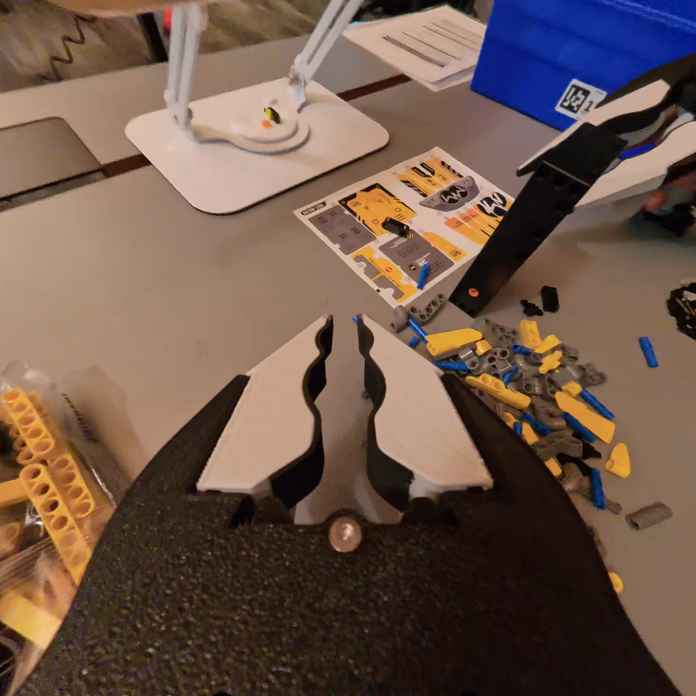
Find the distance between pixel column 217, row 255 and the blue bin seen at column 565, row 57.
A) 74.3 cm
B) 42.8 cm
B
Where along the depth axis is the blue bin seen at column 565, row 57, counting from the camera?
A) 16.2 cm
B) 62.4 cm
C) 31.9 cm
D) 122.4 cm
C
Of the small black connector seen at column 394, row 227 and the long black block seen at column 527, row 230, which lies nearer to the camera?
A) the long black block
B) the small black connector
A
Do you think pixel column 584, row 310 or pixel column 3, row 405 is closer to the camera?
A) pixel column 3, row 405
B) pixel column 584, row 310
A
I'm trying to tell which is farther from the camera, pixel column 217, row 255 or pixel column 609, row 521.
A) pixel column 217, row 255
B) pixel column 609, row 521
A
